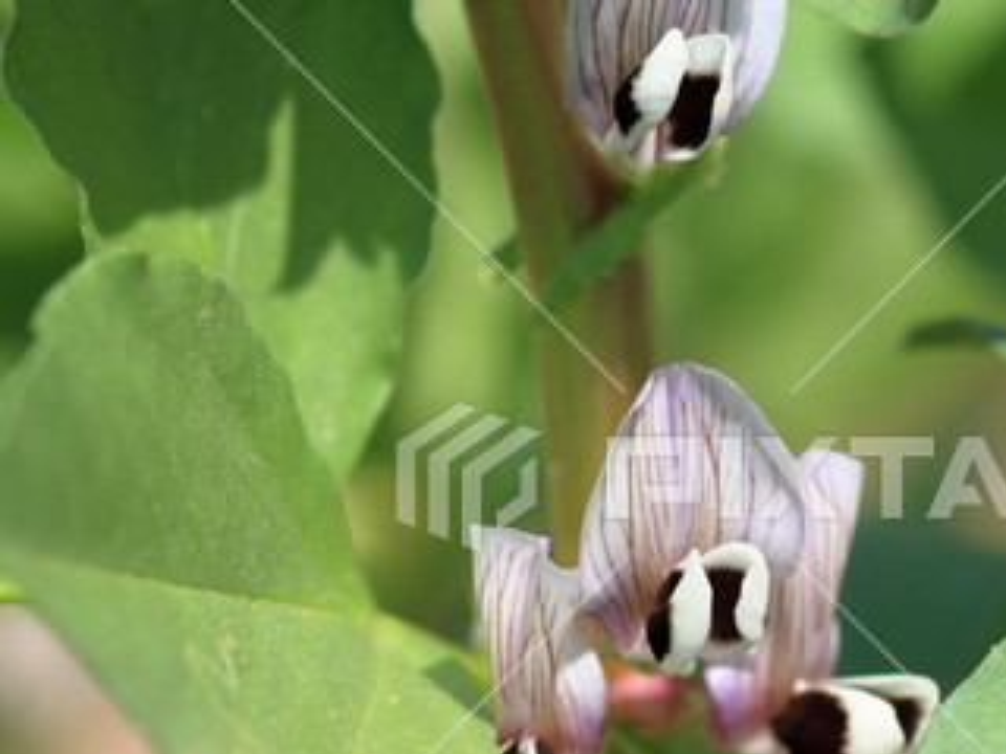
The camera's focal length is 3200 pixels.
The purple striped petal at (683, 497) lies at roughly 25.4 centimetres from the camera.
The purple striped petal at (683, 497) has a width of 1.7 centimetres.
